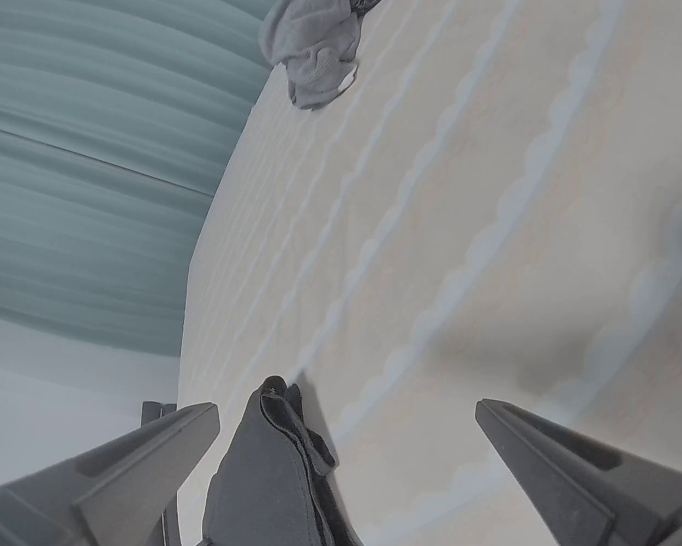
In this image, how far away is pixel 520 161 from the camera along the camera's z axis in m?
0.125

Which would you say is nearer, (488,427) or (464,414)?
(488,427)

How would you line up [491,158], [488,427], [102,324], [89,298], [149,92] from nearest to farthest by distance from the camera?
[488,427] → [491,158] → [149,92] → [89,298] → [102,324]

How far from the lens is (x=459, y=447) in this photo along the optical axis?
0.118 metres

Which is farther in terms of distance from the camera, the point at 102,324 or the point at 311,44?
the point at 102,324

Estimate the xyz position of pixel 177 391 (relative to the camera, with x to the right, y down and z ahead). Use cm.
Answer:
(-138.4, 100.6, 208.7)

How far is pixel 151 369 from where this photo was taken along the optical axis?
208.8cm

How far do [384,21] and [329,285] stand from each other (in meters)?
0.343

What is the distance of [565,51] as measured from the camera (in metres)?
0.104

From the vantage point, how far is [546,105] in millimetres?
115

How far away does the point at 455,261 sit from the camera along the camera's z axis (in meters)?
0.147

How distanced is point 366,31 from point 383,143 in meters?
0.246

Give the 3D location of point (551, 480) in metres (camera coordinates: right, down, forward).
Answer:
(0.050, 0.050, 0.048)

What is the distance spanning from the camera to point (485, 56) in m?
0.151

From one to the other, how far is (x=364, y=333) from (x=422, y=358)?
5.2cm

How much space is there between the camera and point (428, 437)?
13.3 centimetres

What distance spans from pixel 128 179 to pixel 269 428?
5.571 ft

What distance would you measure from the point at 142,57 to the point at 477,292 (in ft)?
5.523

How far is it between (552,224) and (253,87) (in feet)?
5.140

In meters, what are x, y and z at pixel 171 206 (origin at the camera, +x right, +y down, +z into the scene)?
(-1.006, -0.392, 1.496)

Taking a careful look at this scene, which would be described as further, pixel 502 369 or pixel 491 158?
pixel 491 158

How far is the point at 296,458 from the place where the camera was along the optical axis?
195 millimetres

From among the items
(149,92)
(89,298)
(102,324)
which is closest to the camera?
(149,92)
